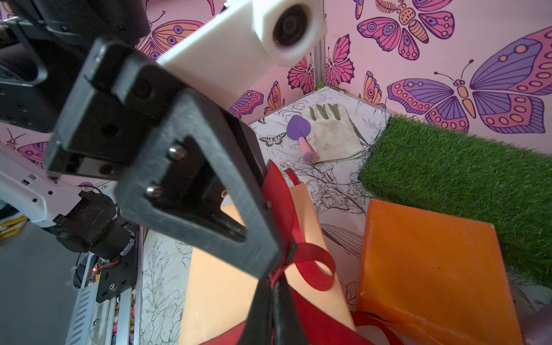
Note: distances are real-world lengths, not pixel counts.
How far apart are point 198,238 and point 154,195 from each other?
3.0 cm

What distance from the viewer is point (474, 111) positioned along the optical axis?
409 mm

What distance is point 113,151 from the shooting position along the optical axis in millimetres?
94

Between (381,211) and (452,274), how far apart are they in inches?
3.72

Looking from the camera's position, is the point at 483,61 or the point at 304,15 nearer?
the point at 304,15

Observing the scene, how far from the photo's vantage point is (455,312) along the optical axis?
0.194 metres

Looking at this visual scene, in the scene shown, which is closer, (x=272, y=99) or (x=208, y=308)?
(x=208, y=308)

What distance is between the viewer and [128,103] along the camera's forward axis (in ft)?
0.259

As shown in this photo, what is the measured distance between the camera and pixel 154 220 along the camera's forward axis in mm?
88

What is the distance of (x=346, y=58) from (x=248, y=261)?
2.439ft

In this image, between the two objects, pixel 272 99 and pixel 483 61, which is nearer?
pixel 483 61

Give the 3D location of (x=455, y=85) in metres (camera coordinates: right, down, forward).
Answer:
(0.401, -0.169, 0.420)

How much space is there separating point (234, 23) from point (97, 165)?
9.3 cm

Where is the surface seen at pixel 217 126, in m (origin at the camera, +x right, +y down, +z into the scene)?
(-0.024, -0.018, 0.087)

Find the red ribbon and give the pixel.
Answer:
(313,268)

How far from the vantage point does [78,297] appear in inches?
15.05

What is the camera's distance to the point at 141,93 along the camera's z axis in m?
0.081

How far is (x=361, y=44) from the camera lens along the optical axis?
0.581 m
